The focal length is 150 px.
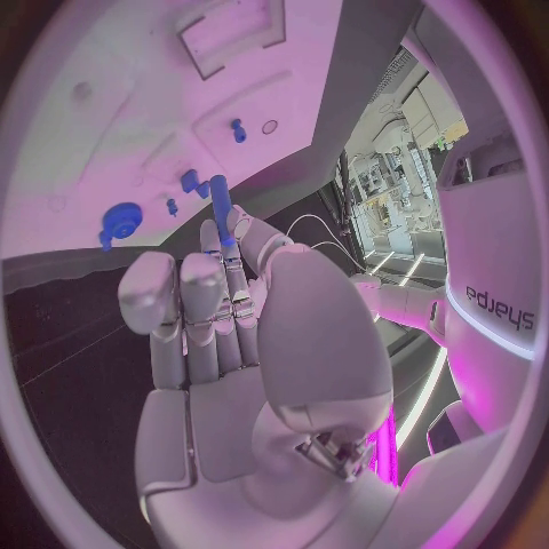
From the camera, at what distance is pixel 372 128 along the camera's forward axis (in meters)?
1.45

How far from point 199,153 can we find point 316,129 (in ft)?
0.66

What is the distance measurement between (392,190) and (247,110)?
358.1 cm

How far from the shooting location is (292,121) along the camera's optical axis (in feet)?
0.60

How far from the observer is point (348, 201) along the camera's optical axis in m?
0.60

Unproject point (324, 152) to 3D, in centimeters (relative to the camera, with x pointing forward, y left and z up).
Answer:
(32.3, -13.6, 24.0)

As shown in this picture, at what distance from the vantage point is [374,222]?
114.24 inches

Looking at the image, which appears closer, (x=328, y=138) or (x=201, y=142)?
(x=201, y=142)

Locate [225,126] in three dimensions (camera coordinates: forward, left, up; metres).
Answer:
(0.143, 0.050, 0.137)

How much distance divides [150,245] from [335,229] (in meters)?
0.72

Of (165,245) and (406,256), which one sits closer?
(165,245)

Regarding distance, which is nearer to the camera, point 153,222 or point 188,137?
point 188,137

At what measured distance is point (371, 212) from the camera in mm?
2863

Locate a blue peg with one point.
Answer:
(220, 208)

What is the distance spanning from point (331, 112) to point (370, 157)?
3327 mm

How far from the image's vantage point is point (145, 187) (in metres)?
0.15

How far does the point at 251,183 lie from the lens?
31.8 centimetres

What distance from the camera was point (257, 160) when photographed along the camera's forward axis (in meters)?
0.24
